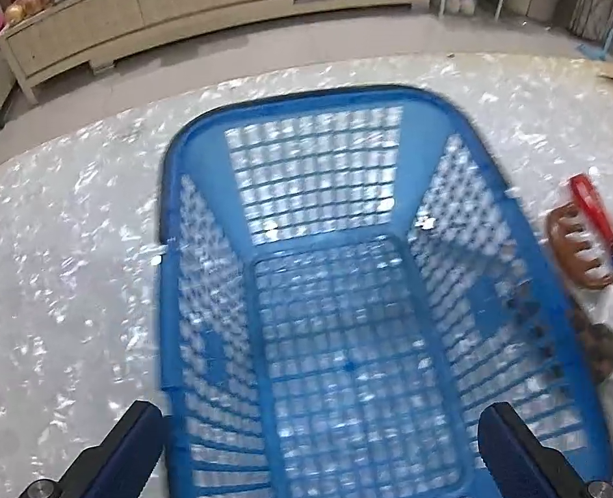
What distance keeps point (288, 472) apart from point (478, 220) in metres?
0.207

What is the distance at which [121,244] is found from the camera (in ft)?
1.187

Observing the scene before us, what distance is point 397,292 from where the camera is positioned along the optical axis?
31.3 centimetres

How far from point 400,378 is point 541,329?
0.131 meters

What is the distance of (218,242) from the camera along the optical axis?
0.267 metres

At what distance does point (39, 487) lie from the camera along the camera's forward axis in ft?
0.197

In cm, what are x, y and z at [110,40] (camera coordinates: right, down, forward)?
(-83.2, -90.4, 138.6)

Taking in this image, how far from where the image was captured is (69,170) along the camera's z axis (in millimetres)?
431

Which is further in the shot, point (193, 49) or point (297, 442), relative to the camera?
point (193, 49)

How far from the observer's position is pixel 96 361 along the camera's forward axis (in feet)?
0.980

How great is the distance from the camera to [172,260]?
0.608 ft

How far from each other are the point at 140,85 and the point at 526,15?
5.919ft

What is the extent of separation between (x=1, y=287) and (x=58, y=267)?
0.087m

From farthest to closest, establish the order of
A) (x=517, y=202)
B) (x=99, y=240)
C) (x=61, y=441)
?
(x=99, y=240) → (x=61, y=441) → (x=517, y=202)

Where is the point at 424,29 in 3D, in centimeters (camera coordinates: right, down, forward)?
(48.8, -96.2, 148.6)

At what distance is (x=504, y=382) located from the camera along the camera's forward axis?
20.3cm

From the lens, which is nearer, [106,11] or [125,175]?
[125,175]

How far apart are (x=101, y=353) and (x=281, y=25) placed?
162.9cm

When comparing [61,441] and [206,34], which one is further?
[206,34]

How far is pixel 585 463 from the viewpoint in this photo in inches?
4.94

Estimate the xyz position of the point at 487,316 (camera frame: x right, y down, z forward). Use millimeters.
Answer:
(108, 39, 219)

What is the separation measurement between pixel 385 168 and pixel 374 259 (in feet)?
0.266

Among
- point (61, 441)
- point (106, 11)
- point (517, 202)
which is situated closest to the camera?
point (517, 202)
